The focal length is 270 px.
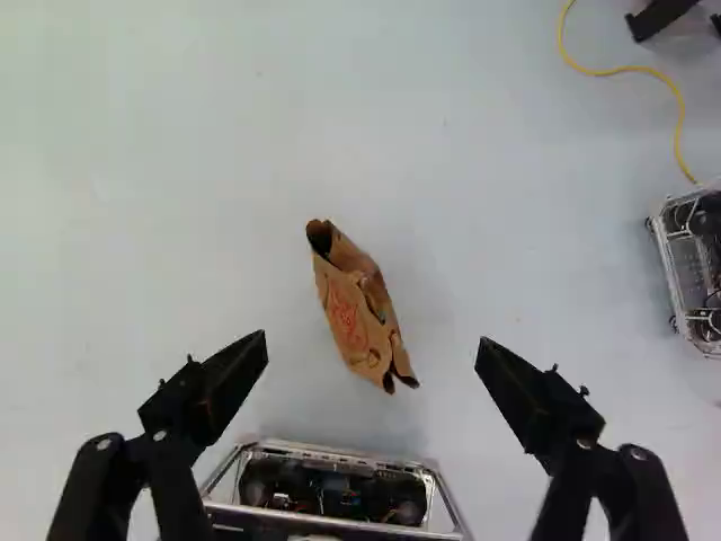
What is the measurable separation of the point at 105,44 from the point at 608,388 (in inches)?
81.75

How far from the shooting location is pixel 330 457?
730 millimetres

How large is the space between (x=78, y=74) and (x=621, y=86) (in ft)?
6.34

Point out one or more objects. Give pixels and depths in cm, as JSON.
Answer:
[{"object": "bag", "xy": [355, 310], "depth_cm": 58.5}]

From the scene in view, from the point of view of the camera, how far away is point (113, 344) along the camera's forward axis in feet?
2.67

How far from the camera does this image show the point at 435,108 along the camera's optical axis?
911 mm

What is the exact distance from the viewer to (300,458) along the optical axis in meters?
0.72

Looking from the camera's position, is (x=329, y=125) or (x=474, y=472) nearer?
(x=474, y=472)

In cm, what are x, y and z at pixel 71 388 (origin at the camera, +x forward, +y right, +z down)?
(79.8, -90.8, 31.8)

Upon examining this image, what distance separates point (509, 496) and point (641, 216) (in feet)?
3.31

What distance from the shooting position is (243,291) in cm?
84.1

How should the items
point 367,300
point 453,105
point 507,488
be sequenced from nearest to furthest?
point 367,300, point 507,488, point 453,105

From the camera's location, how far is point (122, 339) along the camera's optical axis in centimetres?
81.6

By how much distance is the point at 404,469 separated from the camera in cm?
73.5

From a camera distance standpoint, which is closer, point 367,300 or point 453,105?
point 367,300

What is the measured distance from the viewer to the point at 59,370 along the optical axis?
0.80 metres

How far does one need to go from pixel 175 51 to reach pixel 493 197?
1.21 metres

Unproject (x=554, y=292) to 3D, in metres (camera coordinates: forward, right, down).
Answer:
(0.861, 0.600, 0.028)
